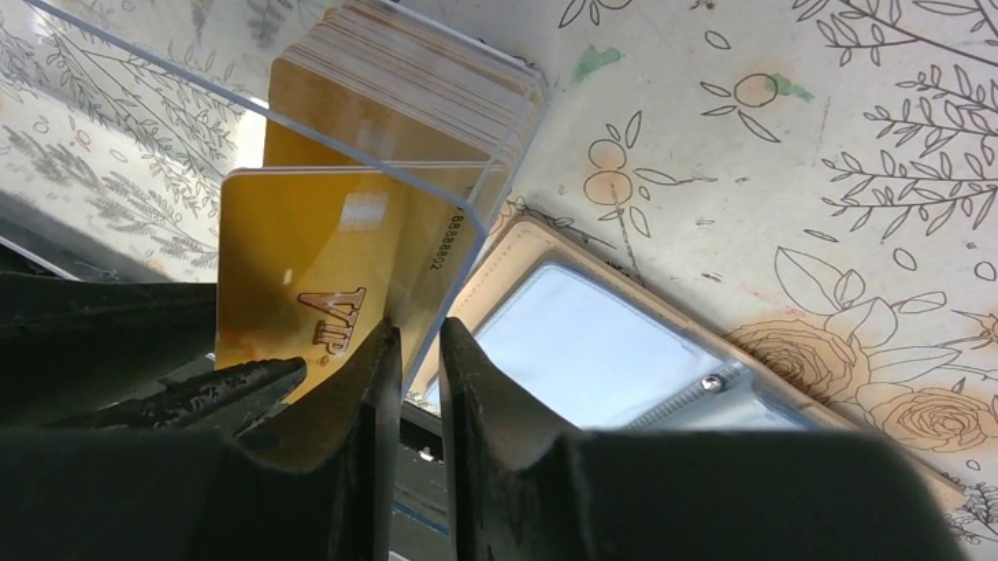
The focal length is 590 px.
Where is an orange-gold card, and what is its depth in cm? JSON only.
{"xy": [310, 220], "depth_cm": 10.7}
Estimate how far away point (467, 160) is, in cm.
11.7
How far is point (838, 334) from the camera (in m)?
0.160
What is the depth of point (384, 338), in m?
0.127
